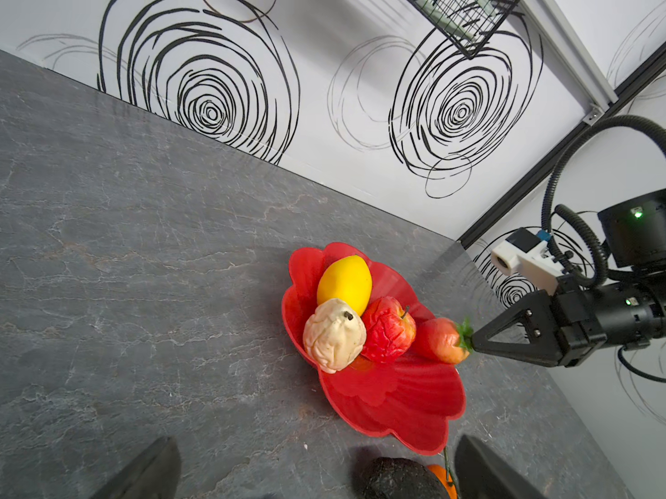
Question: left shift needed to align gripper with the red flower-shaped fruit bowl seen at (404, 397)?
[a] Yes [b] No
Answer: b

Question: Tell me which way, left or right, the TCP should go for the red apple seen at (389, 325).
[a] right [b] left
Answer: a

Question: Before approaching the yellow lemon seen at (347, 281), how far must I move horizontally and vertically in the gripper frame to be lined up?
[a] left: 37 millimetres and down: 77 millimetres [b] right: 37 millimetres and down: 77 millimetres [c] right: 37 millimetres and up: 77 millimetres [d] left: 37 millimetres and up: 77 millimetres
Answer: b

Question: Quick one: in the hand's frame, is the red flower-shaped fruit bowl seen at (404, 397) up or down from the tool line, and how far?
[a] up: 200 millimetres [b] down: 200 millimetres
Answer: b

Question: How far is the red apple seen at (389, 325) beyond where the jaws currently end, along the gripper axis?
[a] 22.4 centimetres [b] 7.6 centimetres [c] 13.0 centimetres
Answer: a

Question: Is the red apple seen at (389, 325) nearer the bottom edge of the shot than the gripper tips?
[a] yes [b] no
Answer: b

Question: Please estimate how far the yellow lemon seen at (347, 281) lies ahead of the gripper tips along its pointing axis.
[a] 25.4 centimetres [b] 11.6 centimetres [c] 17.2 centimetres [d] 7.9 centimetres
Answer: a

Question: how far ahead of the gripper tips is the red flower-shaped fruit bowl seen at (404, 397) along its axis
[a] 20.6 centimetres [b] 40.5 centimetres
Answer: a

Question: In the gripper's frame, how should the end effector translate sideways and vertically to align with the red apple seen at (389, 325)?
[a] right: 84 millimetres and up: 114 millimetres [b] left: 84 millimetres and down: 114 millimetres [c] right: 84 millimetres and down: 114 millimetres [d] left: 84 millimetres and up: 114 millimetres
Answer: c

